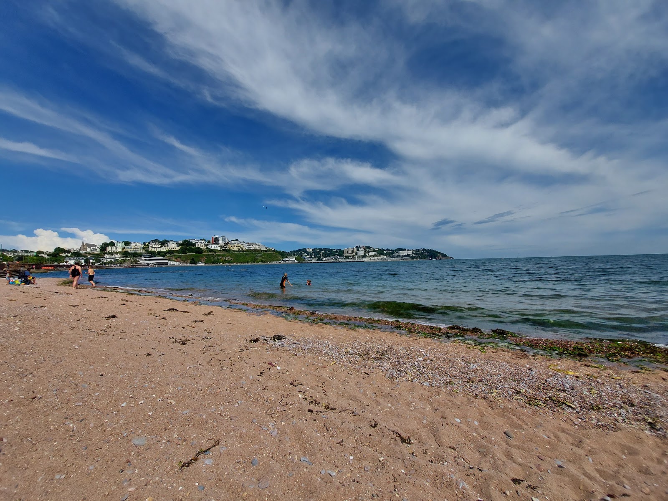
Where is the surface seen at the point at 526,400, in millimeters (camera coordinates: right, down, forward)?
(3972, 3094, 5531)

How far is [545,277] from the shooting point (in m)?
36.5

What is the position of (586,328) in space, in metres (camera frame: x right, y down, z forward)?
(11.30, 3.51, 12.02)

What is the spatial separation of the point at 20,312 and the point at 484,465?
15443 millimetres

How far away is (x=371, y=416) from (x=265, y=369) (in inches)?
113

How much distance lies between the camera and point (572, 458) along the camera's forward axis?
3.96 meters

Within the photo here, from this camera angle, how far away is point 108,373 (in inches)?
215

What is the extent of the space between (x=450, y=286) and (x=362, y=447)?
1078 inches

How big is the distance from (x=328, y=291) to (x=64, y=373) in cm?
2201

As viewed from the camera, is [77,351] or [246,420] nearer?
[246,420]

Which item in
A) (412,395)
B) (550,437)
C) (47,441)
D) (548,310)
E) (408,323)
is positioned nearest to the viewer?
(47,441)

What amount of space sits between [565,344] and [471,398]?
6.98 metres

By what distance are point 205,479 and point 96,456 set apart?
1.45 metres

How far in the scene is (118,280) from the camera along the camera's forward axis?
49.5 meters

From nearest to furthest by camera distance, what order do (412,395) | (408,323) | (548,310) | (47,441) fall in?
(47,441)
(412,395)
(408,323)
(548,310)

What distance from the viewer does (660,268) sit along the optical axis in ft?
157

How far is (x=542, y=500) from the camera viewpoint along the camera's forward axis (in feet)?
10.6

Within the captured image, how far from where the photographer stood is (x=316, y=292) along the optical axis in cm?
2623

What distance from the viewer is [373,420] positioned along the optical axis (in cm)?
468

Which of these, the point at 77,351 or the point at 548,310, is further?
the point at 548,310

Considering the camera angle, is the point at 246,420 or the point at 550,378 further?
the point at 550,378

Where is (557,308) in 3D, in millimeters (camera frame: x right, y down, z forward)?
(13078, 3407, 15695)

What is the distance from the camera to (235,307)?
1759cm
